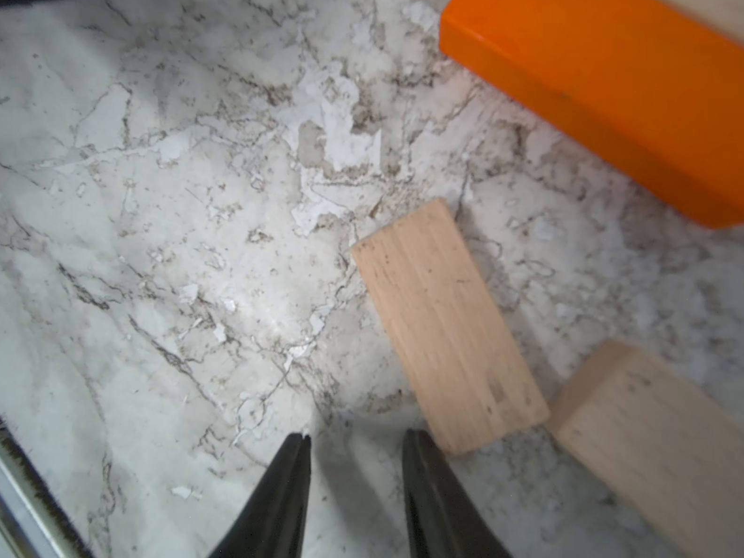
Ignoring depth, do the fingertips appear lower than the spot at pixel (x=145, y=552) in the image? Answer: No.
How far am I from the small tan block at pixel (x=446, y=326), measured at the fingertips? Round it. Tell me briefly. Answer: 5 centimeters, roughly.
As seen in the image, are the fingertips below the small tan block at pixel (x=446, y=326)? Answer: Yes.
